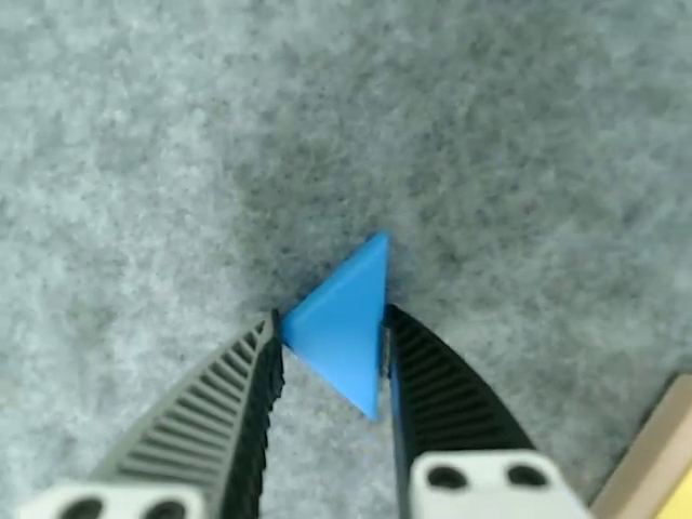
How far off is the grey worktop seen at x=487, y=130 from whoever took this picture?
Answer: 11.2 centimetres
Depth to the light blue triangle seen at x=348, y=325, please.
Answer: 11.7 centimetres
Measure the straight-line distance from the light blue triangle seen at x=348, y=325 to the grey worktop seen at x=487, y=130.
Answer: 5.6 centimetres
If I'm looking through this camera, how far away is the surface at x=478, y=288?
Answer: 12.4 centimetres
